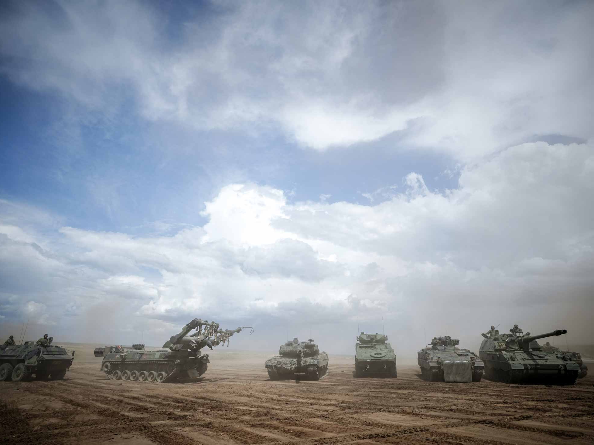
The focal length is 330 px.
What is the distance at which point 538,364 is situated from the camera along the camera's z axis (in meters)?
16.9

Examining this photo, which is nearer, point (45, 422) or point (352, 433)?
point (352, 433)

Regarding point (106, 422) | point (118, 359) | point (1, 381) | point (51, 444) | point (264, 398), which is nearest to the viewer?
point (51, 444)

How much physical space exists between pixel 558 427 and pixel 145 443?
949cm

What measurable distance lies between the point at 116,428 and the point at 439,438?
25.2ft

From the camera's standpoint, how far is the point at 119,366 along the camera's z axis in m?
22.9

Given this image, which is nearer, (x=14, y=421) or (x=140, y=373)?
(x=14, y=421)

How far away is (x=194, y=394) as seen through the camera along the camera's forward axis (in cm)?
1407

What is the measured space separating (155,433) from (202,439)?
1373mm

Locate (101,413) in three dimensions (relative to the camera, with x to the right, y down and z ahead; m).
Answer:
(-5.97, 5.91, 10.03)

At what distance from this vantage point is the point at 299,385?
1782cm

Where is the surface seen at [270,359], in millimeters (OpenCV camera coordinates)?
(-1761, 9319, 22060)

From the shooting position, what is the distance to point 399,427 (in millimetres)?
7898

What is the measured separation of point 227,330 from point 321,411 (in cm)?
1395

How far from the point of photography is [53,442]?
22.8 ft

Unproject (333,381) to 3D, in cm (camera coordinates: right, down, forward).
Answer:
(224, 983, 1994)

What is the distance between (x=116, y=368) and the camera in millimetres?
22970

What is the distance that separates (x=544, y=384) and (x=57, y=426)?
70.7ft

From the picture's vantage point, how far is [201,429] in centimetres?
797

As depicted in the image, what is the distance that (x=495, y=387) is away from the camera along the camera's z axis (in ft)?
52.7

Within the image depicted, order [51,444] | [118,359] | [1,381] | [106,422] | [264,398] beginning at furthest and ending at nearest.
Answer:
1. [118,359]
2. [1,381]
3. [264,398]
4. [106,422]
5. [51,444]

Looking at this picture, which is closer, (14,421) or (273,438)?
(273,438)

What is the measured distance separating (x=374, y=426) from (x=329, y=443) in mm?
1928
